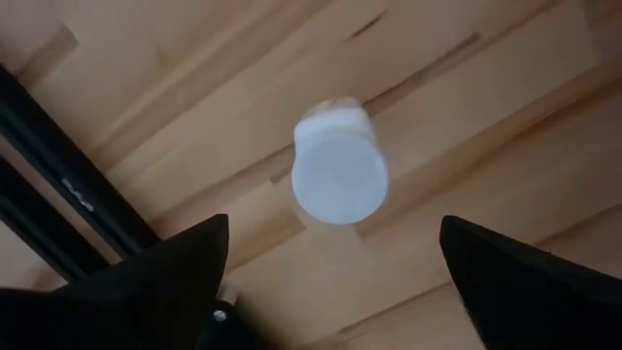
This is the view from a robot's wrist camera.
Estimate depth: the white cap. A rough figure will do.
12 centimeters.
